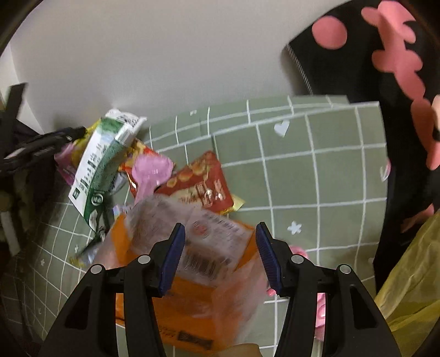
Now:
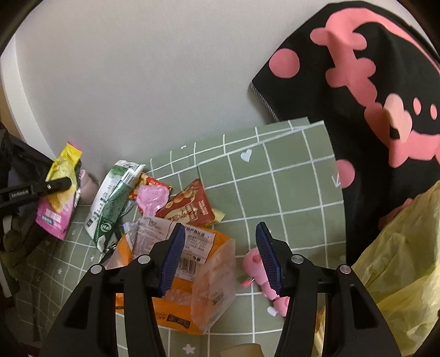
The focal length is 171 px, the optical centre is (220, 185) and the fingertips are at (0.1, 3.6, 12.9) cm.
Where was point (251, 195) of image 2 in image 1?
[282, 180]
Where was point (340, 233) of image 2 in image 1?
[376, 233]
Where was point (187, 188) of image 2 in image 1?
[197, 161]
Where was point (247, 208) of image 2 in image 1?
[274, 195]
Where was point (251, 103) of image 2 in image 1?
[283, 69]
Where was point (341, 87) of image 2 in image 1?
[388, 73]
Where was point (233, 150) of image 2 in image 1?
[259, 120]
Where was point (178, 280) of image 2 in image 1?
[191, 284]
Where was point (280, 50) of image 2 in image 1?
[326, 17]
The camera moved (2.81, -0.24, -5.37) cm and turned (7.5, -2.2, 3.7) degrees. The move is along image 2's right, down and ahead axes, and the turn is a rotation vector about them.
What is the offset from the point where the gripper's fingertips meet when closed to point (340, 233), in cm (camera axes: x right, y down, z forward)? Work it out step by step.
In image 1: (376, 233)
Lens distortion: too large to triangulate
Depth ≈ 15.4 cm
Right of the camera ≈ 13.8 cm
Down from the camera ≈ 5.5 cm
From the fingertips = (right, down, depth) - fingertips = (13.8, 5.5, 15.4) - (0.1, 3.6, 12.9) = (13.7, 1.9, 2.5) cm
Between the fingers? no
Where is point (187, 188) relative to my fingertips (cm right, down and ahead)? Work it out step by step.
In image 1: (197, 161)
Lens distortion: small
With the camera's turn undone = (197, 161) rotated by (-7.5, 2.2, -3.7) degrees = (203, 185)
Parallax in x = 203 - 187 = 16 px
Pixels from centre = 203 - 220 = -17 px
Depth = (focal length · move right - pixels from centre · move ahead) / parallax = (171 · 2.81 - (-17) · (-5.37)) / 16 = (480.51 - 91.29) / 16 = 389.22 / 16 = 24.3 cm
Right of the camera = (x - centre x) · depth / focal length = (187 - 220) · 24.3 / 171 = -4.7 cm
Down from the camera = (y - centre y) · depth / focal length = (188 - 185) · 24.3 / 171 = 0.4 cm
From the fingertips = (right, down, depth) - fingertips = (-4.7, 0.4, 24.3) - (0.1, 3.6, 12.9) = (-4.8, -3.2, 11.4) cm
Between the fingers? no
